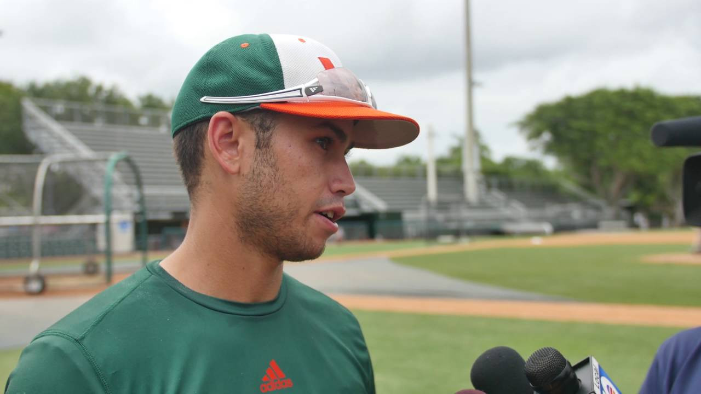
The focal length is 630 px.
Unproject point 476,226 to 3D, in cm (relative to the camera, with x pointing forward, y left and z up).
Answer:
(4019, -802, -186)

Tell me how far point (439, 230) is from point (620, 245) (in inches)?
447

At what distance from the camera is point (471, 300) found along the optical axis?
11219 mm

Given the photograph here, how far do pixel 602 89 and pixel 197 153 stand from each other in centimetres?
6810

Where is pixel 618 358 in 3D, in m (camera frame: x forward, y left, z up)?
(6.27, -2.66, -1.60)

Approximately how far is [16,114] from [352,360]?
4509 cm

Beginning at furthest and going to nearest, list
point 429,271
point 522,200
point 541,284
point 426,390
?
point 522,200 → point 429,271 → point 541,284 → point 426,390

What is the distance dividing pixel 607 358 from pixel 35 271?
11533mm

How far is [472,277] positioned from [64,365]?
13886mm

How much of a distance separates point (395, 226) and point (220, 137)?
35781mm

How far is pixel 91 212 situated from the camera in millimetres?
25797

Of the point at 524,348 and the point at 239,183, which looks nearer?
the point at 239,183

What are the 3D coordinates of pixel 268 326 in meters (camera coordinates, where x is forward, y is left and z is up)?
(1.68, 0.22, -0.35)

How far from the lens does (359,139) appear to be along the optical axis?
1.89 meters

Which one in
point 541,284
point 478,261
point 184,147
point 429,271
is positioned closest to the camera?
point 184,147

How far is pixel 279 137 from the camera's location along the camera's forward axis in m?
1.60

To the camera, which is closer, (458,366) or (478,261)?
(458,366)

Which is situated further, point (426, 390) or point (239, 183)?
point (426, 390)

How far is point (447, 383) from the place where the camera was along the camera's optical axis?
5.45 meters

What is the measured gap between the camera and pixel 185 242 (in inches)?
68.6

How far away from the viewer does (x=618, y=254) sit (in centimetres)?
2119

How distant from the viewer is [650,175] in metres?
70.1

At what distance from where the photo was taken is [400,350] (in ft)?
22.5
